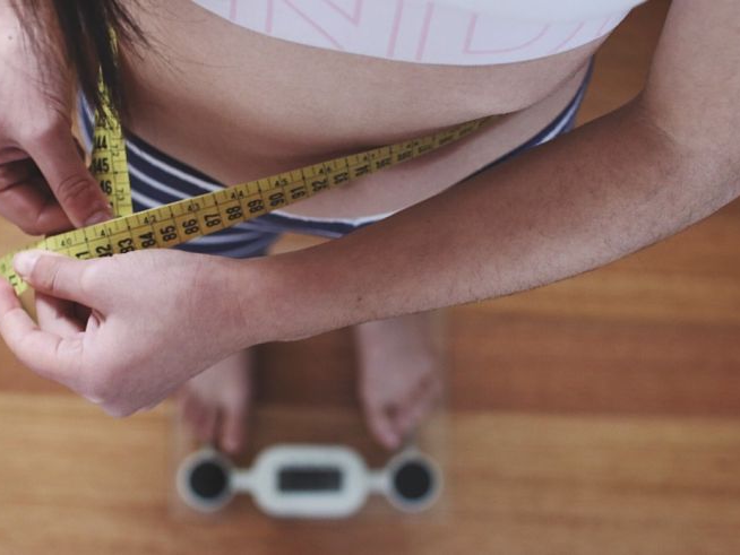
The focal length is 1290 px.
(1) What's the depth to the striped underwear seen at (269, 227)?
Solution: 689 mm
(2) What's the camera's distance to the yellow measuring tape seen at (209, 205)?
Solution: 637 mm
